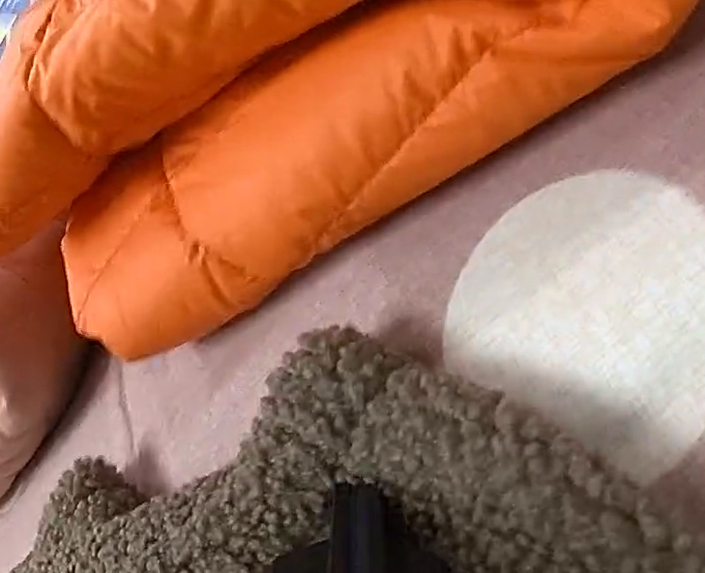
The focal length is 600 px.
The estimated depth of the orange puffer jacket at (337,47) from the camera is 137 millimetres.
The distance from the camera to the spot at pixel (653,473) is 90 millimetres.
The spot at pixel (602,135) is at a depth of 128 millimetres.
